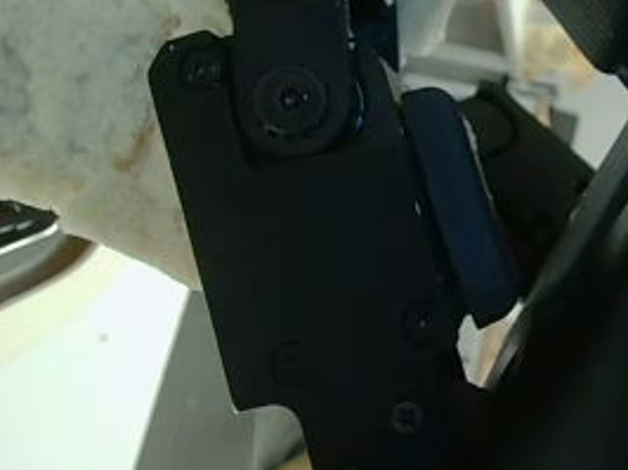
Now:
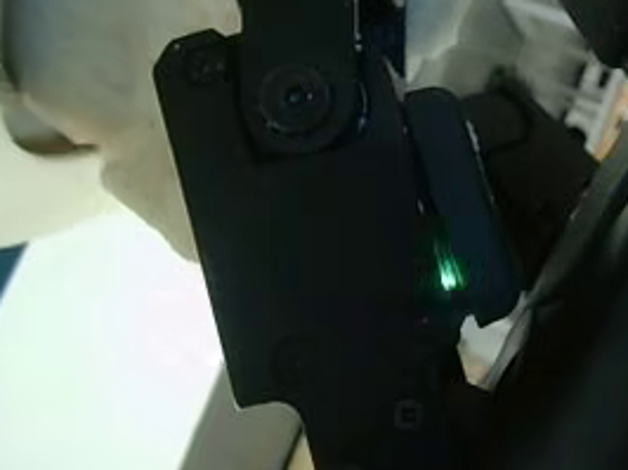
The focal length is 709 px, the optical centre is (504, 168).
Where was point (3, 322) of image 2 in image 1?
out of view
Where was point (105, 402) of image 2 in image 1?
out of view
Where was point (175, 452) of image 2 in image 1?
out of view
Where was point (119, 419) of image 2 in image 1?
out of view
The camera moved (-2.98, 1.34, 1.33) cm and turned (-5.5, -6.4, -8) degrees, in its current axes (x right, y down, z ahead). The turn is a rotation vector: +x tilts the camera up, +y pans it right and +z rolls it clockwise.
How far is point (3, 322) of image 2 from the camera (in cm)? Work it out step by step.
In image 1: out of view, so can't triangulate
Depth by eye ≈ 33.9 cm
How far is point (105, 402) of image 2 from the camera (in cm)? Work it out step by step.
In image 1: out of view, so can't triangulate
Depth by eye ≈ 44.0 cm
